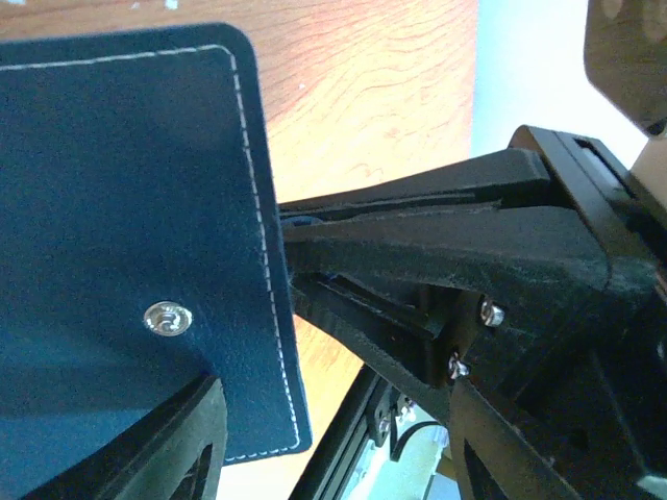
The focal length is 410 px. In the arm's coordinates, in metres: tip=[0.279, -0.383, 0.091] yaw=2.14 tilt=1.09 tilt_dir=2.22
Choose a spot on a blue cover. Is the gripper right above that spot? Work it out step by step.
Blue cover: pixel (138, 198)
Going straight down, the gripper lands at: (299, 387)
Error right in the image: about -0.021 m
Error up in the image: about 0.049 m
Image right, in the arm's axes = (cos(yaw), sin(yaw)) = (cos(2.14), sin(2.14)) = (-0.539, 0.842)
Image up, in the arm's axes = (-sin(yaw), cos(yaw)) = (-0.842, -0.539)
Move = error right * image right + error up * image up = -0.021 * (-0.539, 0.842) + 0.049 * (-0.842, -0.539) = (-0.030, -0.044) m
Target = tip + move = (0.279, -0.383) + (-0.030, -0.044) = (0.249, -0.427) m
Distance to move = sqrt((-0.030)^2 + (-0.044)^2) = 0.053 m
Lined up (within 0.02 m)? 0.053 >= 0.02, so no
